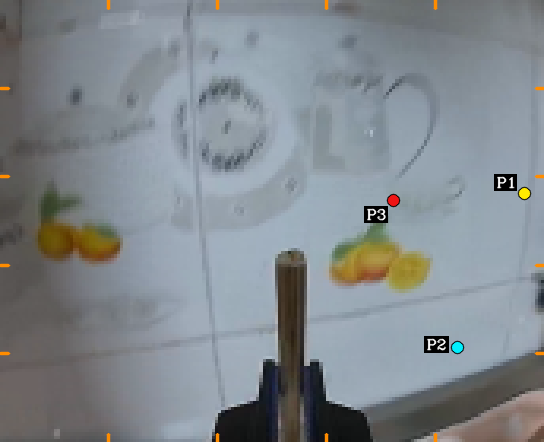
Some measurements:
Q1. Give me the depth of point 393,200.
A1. About 32.9 centimetres

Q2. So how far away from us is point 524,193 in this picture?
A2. About 36.4 centimetres

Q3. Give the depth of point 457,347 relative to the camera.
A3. About 39.0 centimetres

